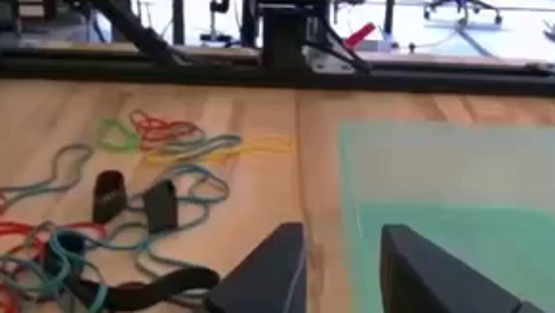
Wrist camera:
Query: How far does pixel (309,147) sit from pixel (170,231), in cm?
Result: Around 19 cm.
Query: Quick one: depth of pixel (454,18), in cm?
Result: Somewhere near 419 cm.
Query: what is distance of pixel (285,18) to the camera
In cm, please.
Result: Roughly 73 cm.
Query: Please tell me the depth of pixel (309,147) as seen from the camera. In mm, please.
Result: 586 mm from the camera.
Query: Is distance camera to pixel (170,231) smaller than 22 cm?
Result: nope
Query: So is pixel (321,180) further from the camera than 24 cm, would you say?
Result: yep
